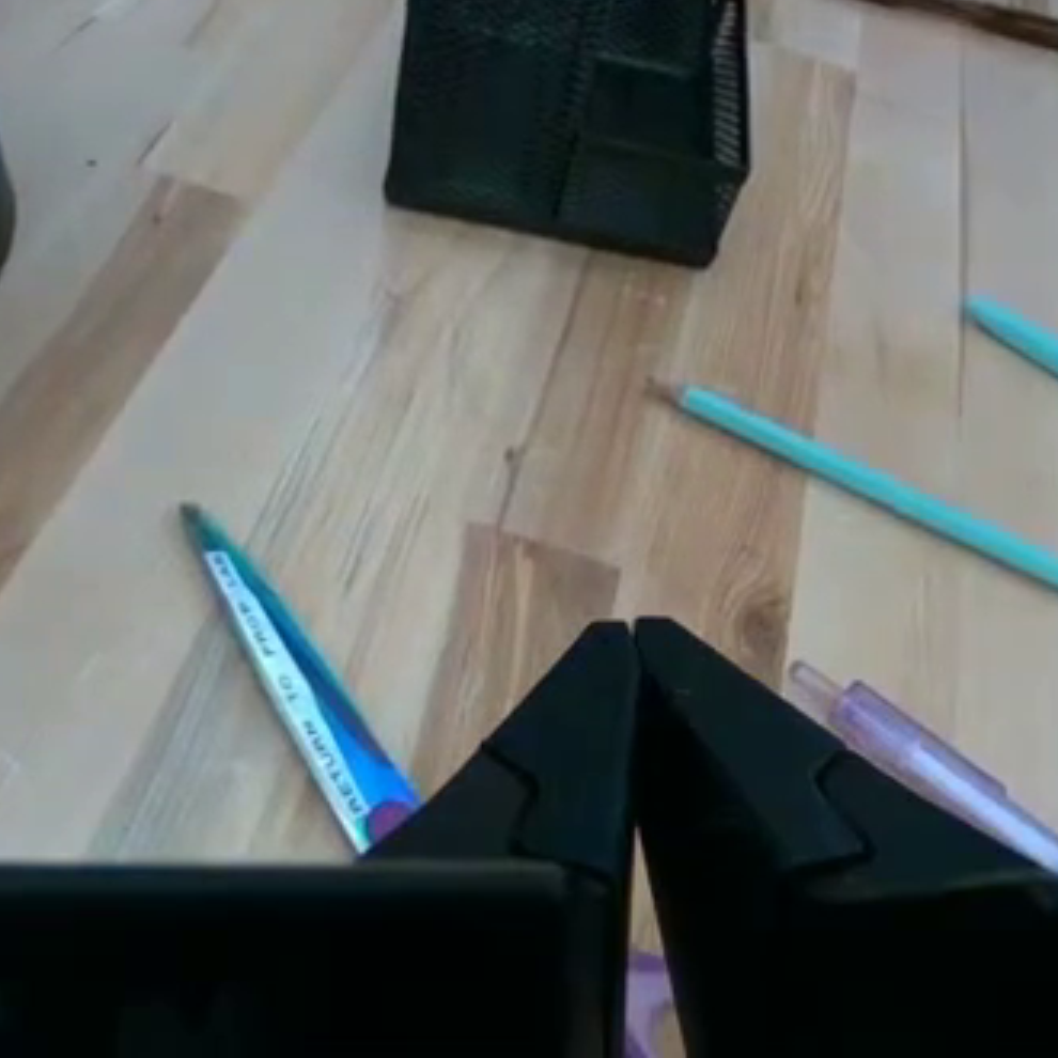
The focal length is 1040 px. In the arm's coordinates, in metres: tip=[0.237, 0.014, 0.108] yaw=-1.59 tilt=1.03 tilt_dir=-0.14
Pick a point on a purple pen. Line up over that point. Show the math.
Purple pen: pixel (896, 742)
Spot straight below the gripper: (473, 963)
Offset right in the picture ≈ 0.095 m
Offset up in the picture ≈ 0.051 m
Picture right, in the arm's axes = (cos(yaw), sin(yaw)) = (cos(-1.59), sin(-1.59)) = (-0.019, -1.000)
Picture up, in the arm's axes = (-sin(yaw), cos(yaw)) = (1.000, -0.019)
Move = offset right × picture right + offset up × picture up = 0.095 × (-0.019, -1.000) + 0.051 × (1.000, -0.019) = (0.049, -0.096) m
New position = tip + move = (0.237, 0.014) + (0.049, -0.096) = (0.286, -0.082) m
Distance to move = √(0.049² + (-0.096)²) = 0.108 m
Lined up already (within 0.02 m)? 0.108 ≥ 0.02, so no
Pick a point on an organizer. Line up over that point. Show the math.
Organizer: pixel (575, 49)
Spot straight below the gripper: (473, 963)
Offset right in the picture ≈ 0.006 m
Offset up in the picture ≈ 0.206 m
Picture right, in the arm's axes = (cos(yaw), sin(yaw)) = (cos(-1.59), sin(-1.59)) = (-0.019, -1.000)
Picture up, in the arm's axes = (-sin(yaw), cos(yaw)) = (1.000, -0.019)
Move = offset right × picture right + offset up × picture up = 0.006 × (-0.019, -1.000) + 0.206 × (1.000, -0.019) = (0.206, -0.010) m
New position = tip + move = (0.237, 0.014) + (0.206, -0.010) = (0.443, 0.004) m
Distance to move = √(0.206² + (-0.010)²) = 0.206 m
Lined up already (within 0.02 m)? 0.206 ≥ 0.02, so no
